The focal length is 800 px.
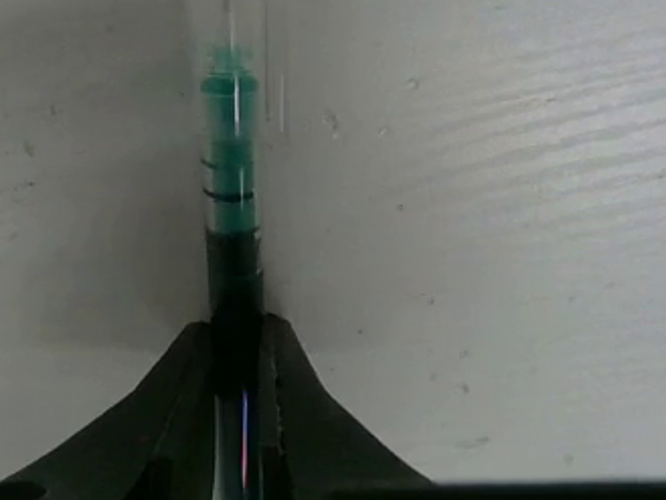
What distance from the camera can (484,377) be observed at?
0.160 m

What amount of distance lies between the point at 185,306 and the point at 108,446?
0.207ft

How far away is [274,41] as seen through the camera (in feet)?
0.406

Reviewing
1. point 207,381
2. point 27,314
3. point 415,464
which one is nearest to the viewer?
point 207,381

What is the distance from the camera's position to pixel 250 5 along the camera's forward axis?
0.397 ft

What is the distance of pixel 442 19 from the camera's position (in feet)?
0.408

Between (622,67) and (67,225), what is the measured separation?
9.6 cm

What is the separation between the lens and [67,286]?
14.5 cm

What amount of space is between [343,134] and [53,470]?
0.243 ft

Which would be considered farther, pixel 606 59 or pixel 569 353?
pixel 569 353

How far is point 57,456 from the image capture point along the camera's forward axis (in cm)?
8.4

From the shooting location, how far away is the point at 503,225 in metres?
0.143

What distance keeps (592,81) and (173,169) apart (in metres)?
0.070

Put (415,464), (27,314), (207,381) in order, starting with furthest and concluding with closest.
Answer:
(415,464) → (27,314) → (207,381)

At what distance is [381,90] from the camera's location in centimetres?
13.0

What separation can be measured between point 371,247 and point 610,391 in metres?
0.059

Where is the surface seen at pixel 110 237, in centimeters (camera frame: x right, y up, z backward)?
(-4.0, 0.2, -14.0)

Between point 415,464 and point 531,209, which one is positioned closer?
point 531,209

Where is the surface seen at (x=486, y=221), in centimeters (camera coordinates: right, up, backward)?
(2.7, 0.5, -14.3)

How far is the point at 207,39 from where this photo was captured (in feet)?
0.405

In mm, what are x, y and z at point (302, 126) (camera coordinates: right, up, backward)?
(-5, 20, -131)
